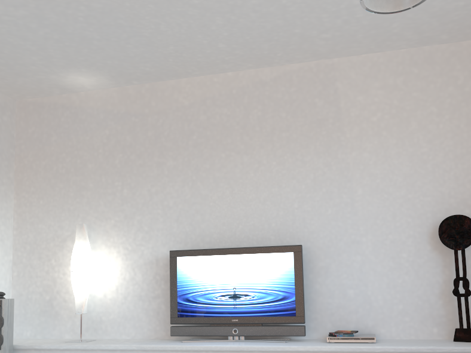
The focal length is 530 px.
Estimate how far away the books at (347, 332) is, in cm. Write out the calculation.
Edge pixels: (334, 331), (358, 332)
Actual size: about 21.9 cm
Size in pixels = sqrt((358 - 334)^2 + (332 - 331)^2) = 24 px
Depth = focal length * actual size / size in pixels = 530 * 21.9 / 24 = 483.6 cm
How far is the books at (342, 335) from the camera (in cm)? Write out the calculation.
Edge pixels: (328, 335), (354, 335)
Actual size: about 23.8 cm
Size in pixels = 354 - 328 = 26 px
Depth = focal length * actual size / size in pixels = 530 * 23.8 / 26 = 485.2 cm
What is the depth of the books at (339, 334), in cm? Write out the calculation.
Edge pixels: (328, 334), (353, 334)
Actual size: about 22.9 cm
Size in pixels = 353 - 328 = 25 px
Depth = focal length * actual size / size in pixels = 530 * 22.9 / 25 = 485.5 cm
